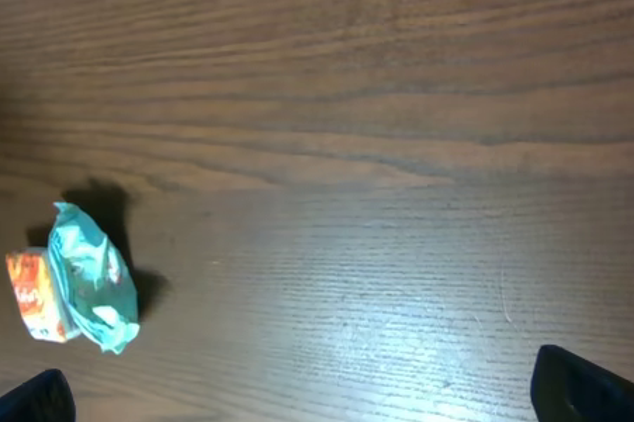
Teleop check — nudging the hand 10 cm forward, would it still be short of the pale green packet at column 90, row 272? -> Yes.
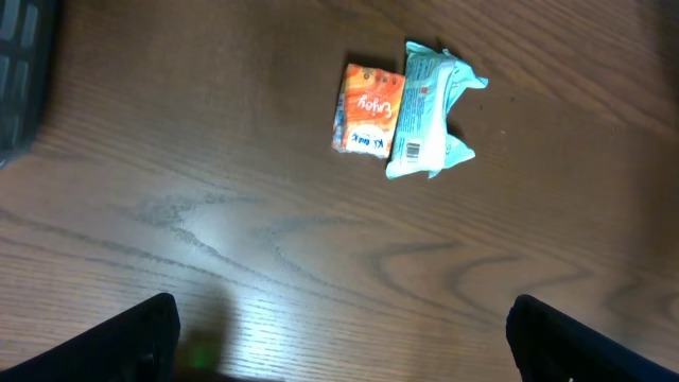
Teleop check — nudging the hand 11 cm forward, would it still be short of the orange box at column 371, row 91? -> Yes.
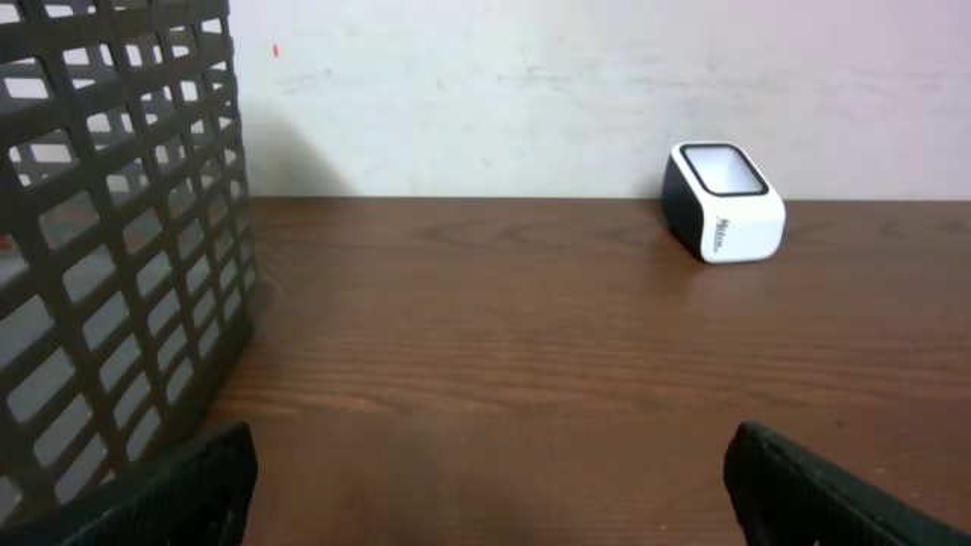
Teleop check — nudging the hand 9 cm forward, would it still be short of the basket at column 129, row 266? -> Yes.
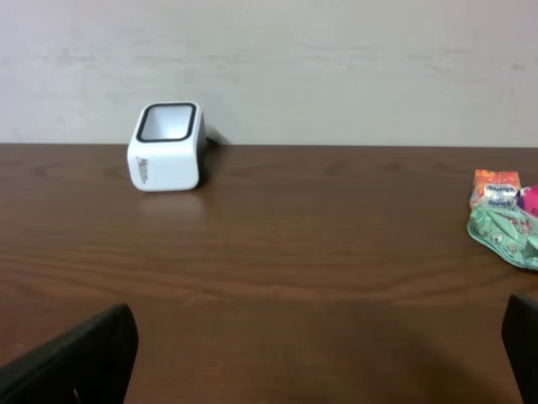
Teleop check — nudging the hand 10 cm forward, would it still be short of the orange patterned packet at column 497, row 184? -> Yes.
